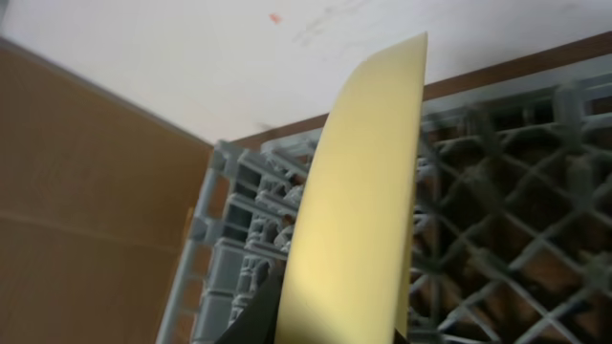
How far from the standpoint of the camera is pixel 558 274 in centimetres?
21.6

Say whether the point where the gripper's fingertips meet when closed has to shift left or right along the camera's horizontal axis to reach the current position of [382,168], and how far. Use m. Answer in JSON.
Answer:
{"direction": "right", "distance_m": 0.017}

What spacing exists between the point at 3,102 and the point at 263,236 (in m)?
0.39

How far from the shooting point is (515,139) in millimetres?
269

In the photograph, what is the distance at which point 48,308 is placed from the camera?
42.5 centimetres

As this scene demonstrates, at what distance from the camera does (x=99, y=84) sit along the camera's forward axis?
0.50m

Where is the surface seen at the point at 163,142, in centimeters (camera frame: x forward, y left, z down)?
(56.7, 26.7, -5.4)

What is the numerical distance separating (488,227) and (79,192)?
1.761 feet

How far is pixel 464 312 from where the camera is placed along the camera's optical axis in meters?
0.24

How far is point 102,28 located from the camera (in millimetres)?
381

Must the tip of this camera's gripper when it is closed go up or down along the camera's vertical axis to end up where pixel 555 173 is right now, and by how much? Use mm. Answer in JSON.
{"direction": "up", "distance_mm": 33}

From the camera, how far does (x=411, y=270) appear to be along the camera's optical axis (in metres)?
0.28

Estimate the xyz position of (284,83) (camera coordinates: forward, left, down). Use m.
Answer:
(0.414, 0.032, -0.118)

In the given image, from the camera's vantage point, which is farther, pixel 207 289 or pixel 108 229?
pixel 108 229

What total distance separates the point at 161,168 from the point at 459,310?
1.683 feet

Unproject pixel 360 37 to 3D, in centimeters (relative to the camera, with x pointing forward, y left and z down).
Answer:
(32.0, -5.4, -14.0)

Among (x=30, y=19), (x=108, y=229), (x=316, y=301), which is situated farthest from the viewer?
(x=108, y=229)

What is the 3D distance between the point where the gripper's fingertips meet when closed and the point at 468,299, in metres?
0.20

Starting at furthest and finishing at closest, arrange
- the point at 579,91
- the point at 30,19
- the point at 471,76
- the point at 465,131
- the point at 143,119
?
the point at 143,119, the point at 30,19, the point at 471,76, the point at 465,131, the point at 579,91

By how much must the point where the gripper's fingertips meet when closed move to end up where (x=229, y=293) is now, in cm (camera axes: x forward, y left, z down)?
(31.1, 10.3, 12.6)

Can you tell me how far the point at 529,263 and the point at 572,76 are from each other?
0.15 m

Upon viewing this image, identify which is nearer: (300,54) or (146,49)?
(300,54)

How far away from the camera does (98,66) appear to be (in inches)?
18.05

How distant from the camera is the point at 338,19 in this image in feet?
1.00

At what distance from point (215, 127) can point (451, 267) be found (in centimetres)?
45.3

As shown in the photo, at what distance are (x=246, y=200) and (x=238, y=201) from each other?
15 mm

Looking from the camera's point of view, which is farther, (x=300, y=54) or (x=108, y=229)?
(x=108, y=229)
